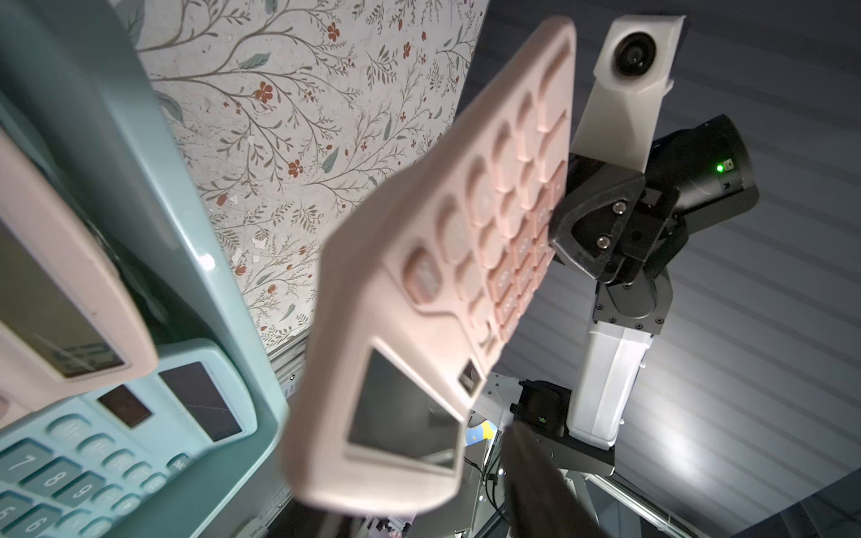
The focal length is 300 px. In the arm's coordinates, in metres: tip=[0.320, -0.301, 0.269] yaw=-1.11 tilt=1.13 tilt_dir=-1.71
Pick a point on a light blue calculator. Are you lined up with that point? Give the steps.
Light blue calculator: pixel (94, 453)
Going straight down, the gripper lands at: (205, 285)
Offset right in the image ≈ -0.083 m
Offset up in the image ≈ -0.065 m
Image right, in the arm's axes = (cos(yaw), sin(yaw)) = (cos(-1.11), sin(-1.11)) = (0.445, -0.896)
Image up, in the arm's axes = (-sin(yaw), cos(yaw)) = (0.896, 0.445)
Move = offset right × image right + offset up × image up = -0.083 × (0.445, -0.896) + (-0.065) × (0.896, 0.445) = (-0.095, 0.045) m
Goal = tip + move = (0.320, -0.301) + (-0.095, 0.045) = (0.225, -0.256) m
Length of the move = √((-0.095)² + 0.045²) = 0.105 m
Lined up (within 0.02 m)? 0.105 ≥ 0.02, so no
